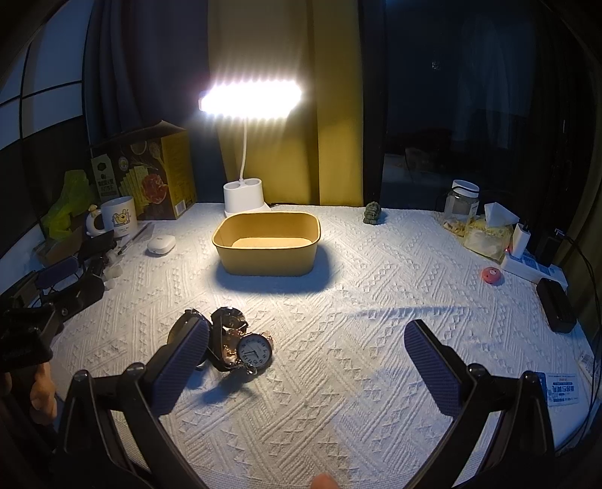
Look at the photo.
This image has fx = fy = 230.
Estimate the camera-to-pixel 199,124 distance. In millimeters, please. 496
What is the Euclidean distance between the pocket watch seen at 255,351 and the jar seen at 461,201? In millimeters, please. 476
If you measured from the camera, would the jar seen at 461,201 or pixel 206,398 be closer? pixel 206,398
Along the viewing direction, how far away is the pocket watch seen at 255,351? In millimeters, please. 221
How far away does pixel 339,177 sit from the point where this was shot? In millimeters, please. 514
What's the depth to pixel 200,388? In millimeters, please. 194
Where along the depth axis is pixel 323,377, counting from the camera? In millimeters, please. 213
